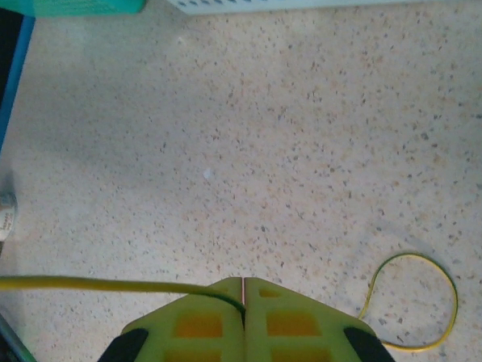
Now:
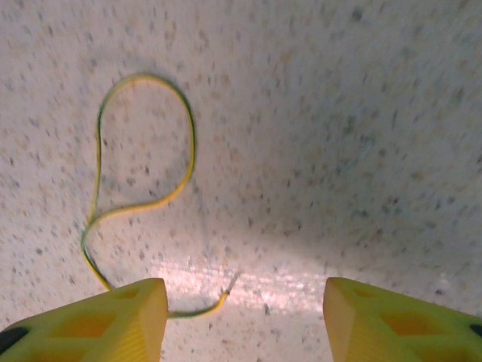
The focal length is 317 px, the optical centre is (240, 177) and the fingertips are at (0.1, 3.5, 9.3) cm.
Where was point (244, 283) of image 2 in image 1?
out of view
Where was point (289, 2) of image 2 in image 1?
out of view
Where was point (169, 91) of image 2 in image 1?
[440, 274]
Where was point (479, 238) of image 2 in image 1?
out of view
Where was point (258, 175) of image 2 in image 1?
out of view
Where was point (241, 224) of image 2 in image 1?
out of view
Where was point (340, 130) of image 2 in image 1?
out of view
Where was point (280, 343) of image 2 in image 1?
out of view
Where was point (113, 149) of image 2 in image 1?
[374, 293]
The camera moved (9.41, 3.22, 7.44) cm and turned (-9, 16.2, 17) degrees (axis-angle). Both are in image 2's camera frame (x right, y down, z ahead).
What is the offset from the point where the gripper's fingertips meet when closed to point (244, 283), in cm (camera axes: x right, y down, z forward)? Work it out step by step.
Match in image 1: out of view, so can't triangulate
Depth ≈ 13.1 cm
Right of the camera = (x - centre x) · depth / focal length = (244 - 240) · 13.1 / 317 = 0.2 cm
Down from the camera = (y - centre y) · depth / focal length = (283 - 177) · 13.1 / 317 = 4.4 cm
From the fingertips = (right, down, depth) - fingertips = (0.2, 4.4, 13.1) - (0.1, 3.5, 9.3) = (0.1, 0.9, 3.8) cm
Between the fingers? no
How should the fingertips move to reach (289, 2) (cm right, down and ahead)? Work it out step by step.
Match in image 1: out of view, so can't triangulate
Depth ≈ 11.1 cm
Right of the camera = (x - centre x) · depth / focal length = (289 - 240) · 11.1 / 317 = 1.7 cm
Down from the camera = (y - centre y) · depth / focal length = (2 - 177) · 11.1 / 317 = -6.1 cm
From the fingertips = (right, down, depth) - fingertips = (1.7, -6.1, 11.1) - (0.1, 3.5, 9.3) = (1.6, -9.6, 1.8) cm
Between the fingers? no
